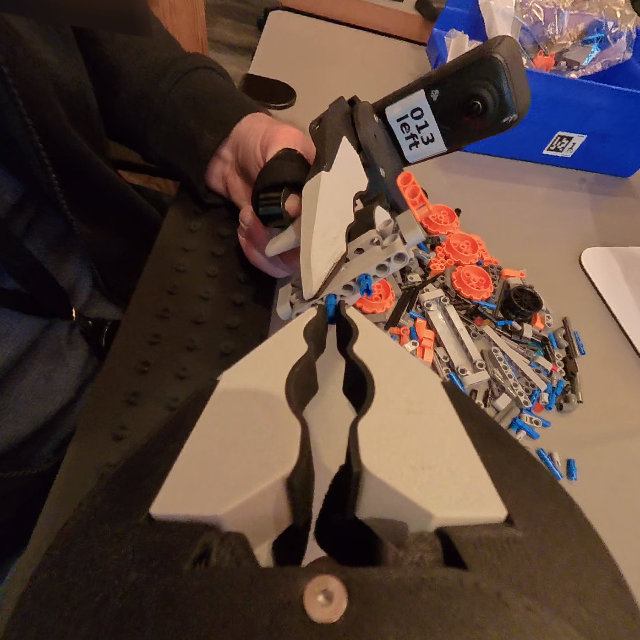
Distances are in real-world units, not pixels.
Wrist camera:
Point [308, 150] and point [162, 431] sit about 21 centimetres from each other.
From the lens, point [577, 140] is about 46 centimetres away.
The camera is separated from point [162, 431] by 8 centimetres.
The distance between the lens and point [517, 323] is 33 centimetres.
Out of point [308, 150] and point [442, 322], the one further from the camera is point [442, 322].
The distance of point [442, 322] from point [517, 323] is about 8 centimetres.
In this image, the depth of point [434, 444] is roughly 7 centimetres.
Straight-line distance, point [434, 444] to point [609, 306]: 40 centimetres.
